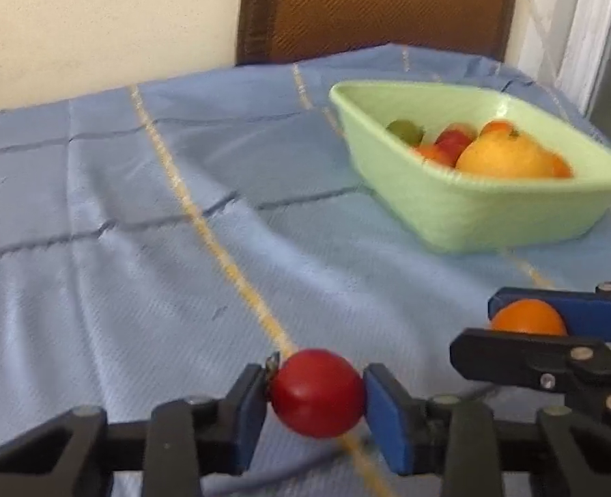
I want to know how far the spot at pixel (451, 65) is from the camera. Around 0.59 m.
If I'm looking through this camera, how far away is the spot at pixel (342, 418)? Around 0.13 m.
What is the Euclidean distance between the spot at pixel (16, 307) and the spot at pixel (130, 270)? Around 0.06 m.
